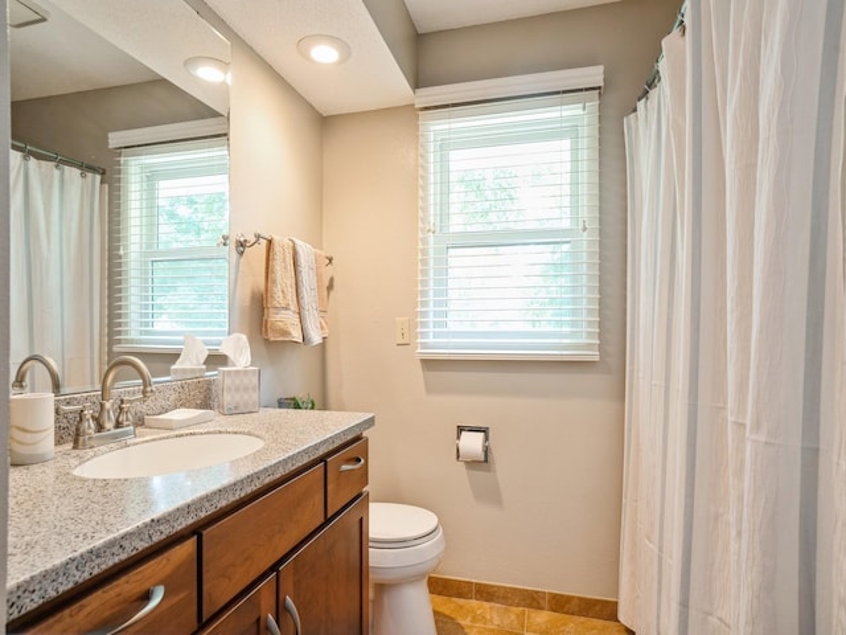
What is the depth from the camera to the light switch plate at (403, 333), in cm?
211.3
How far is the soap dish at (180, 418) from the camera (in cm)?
125.1
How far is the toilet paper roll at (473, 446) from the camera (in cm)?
193.8
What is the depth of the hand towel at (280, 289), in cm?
169.0
